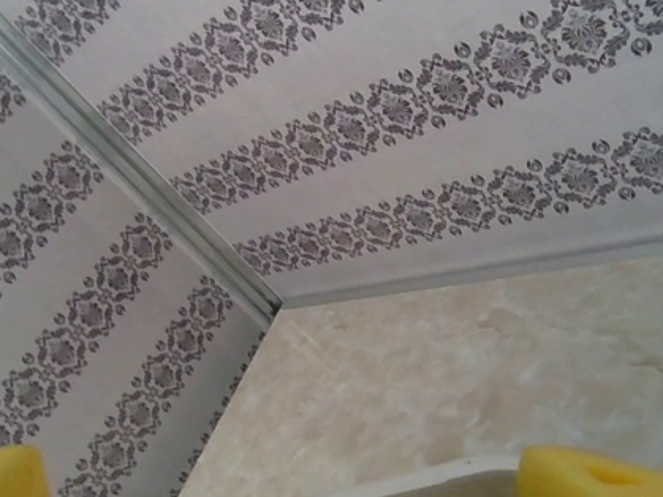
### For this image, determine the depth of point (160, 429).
about 81.7 centimeters

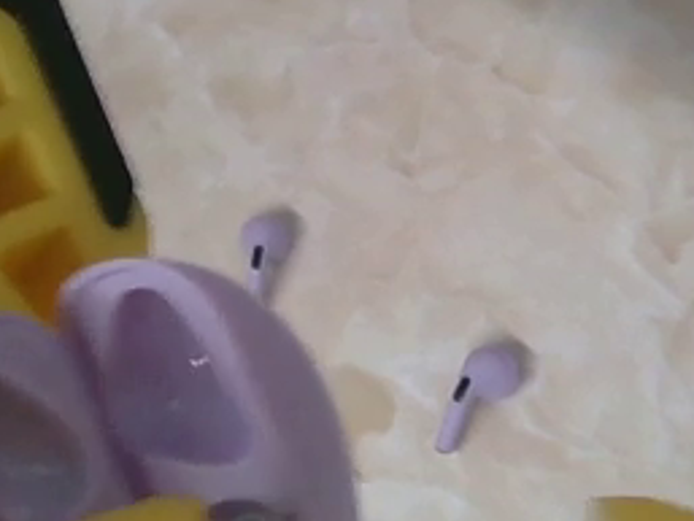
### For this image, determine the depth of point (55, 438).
about 10.0 centimeters

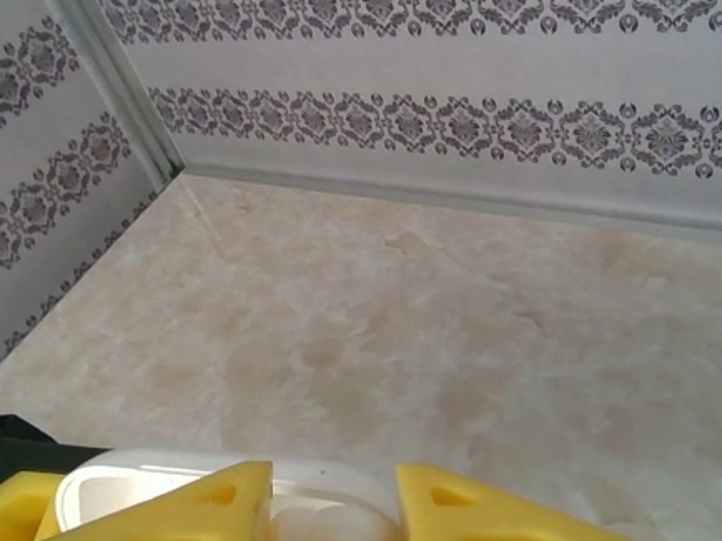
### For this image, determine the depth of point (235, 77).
about 73.7 centimeters

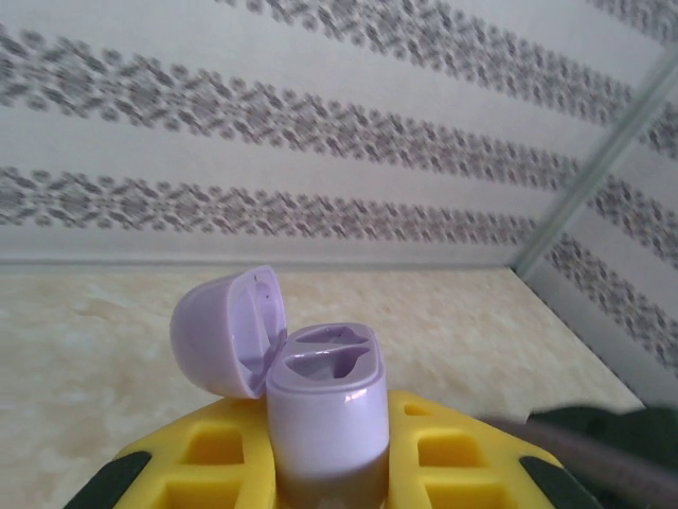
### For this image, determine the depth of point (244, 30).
about 41.1 centimeters

